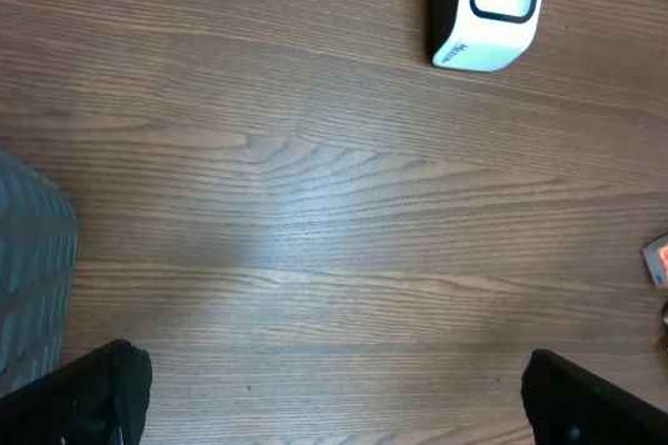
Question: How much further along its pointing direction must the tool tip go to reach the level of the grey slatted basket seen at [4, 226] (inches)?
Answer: 3.3 in

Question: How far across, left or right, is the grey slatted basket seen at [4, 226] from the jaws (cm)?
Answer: left: 14.2 cm

